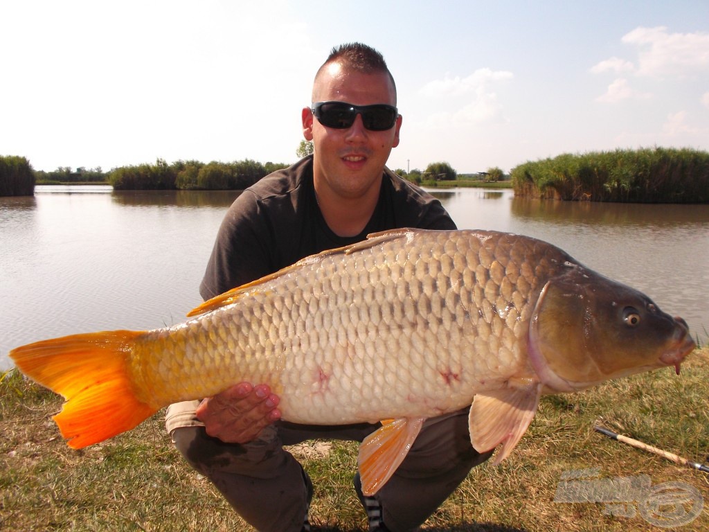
[request] Quick question, how long is the black sunglasses, in metres? Number only.
[reply] 0.14
[request] What distance is there between the black sunglasses at <351, 112> and the dark t-shirt at <301, 226>, in metres? Number only.
[reply] 0.21
